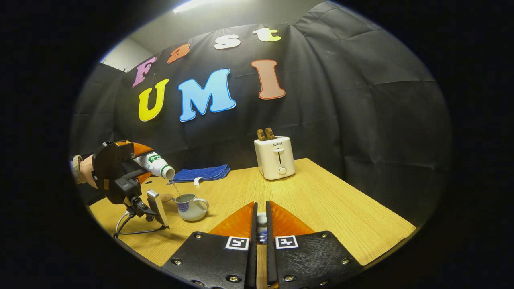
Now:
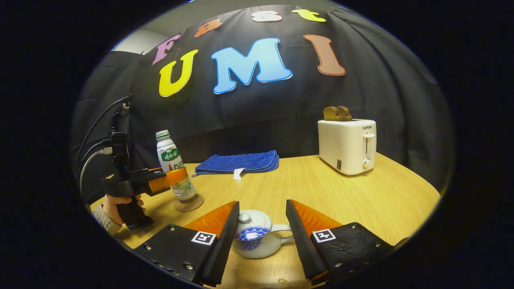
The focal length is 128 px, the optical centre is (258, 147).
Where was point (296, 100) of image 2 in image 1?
[239, 124]
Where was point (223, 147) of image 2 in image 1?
[189, 162]
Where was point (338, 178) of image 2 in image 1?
[262, 182]
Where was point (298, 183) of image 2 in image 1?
[233, 186]
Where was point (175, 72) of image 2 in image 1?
[151, 99]
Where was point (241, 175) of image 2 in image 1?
[199, 182]
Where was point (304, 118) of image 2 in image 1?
[247, 138]
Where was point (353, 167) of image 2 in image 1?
[271, 174]
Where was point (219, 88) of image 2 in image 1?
[183, 117]
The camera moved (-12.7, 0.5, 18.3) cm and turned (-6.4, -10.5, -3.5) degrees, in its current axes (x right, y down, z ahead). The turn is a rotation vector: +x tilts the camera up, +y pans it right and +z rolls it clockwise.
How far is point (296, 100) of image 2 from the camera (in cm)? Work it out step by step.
In image 1: (239, 124)
Lens distortion: too large to triangulate
Depth ≈ 49.8 cm
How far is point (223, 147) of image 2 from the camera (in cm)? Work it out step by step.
In image 1: (189, 162)
Lens distortion: too large to triangulate
Depth ≈ 61.7 cm
